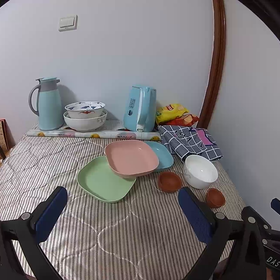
How wide is the pink plate at <131, 158>, so I know how far to open the claw? Use inches. Return JSON. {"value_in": 5.5}
Please tell me the depth of the blue plate at <163, 155> as seen from the camera. Use inches. Return JSON. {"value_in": 17.9}
Please report the distance between the lens and the pink plate at <131, 158>. Use inches. Return JSON. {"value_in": 15.6}
